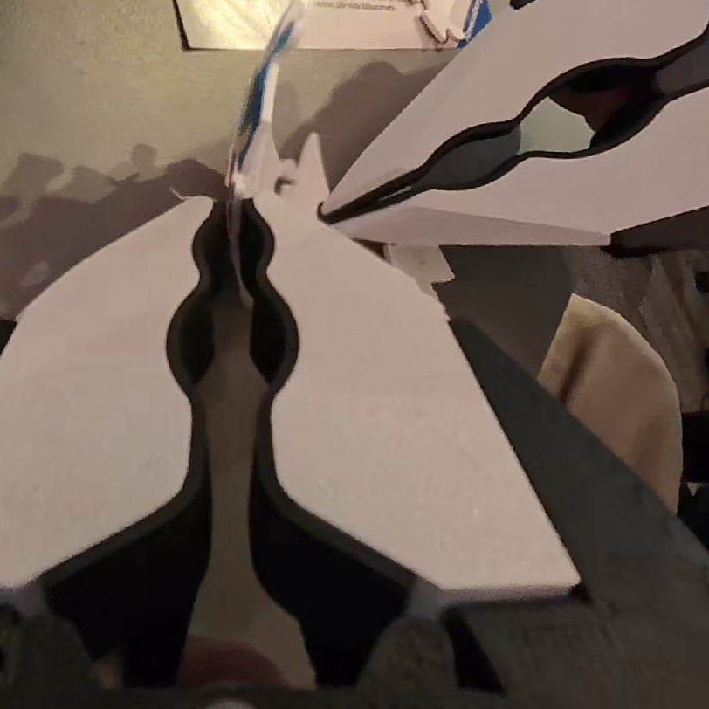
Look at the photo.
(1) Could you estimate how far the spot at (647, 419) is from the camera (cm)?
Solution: 34.7 centimeters
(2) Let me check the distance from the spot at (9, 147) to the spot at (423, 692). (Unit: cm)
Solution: 11.2 centimeters
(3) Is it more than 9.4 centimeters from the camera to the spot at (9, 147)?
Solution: Yes
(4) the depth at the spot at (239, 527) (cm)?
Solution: 16.1 centimeters
